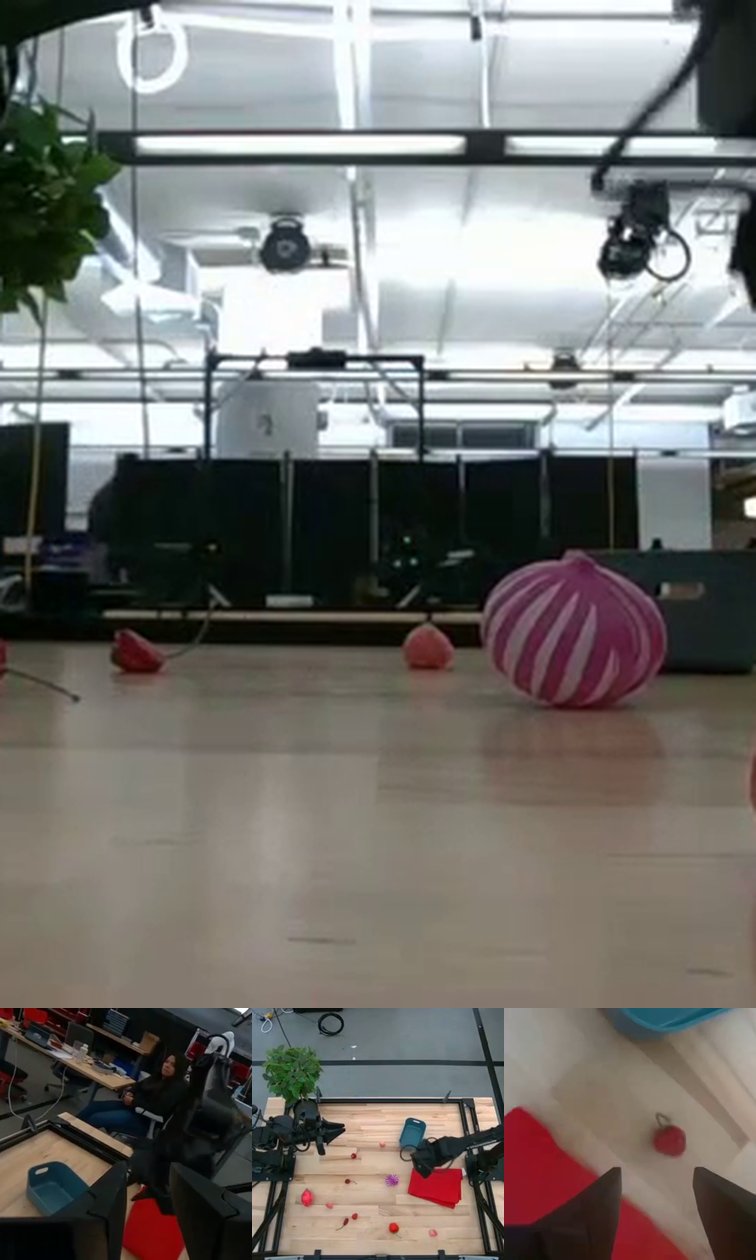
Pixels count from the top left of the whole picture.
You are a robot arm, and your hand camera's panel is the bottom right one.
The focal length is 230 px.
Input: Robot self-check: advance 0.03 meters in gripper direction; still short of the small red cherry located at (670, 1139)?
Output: yep
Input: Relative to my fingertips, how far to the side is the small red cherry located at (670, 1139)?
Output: 0.013 meters to the right
